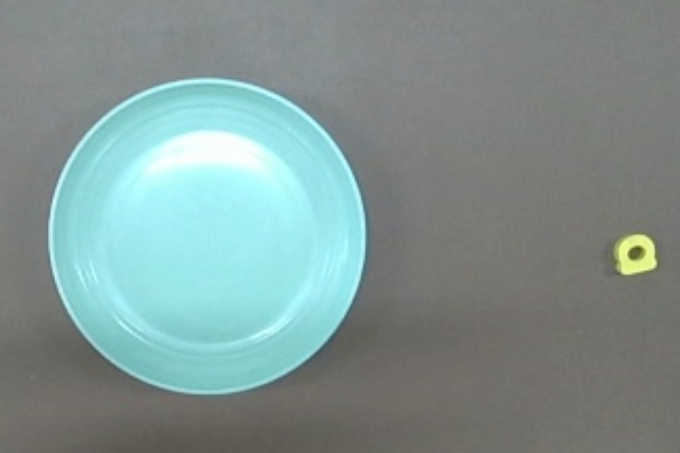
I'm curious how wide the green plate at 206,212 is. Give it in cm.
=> 19.7 centimeters
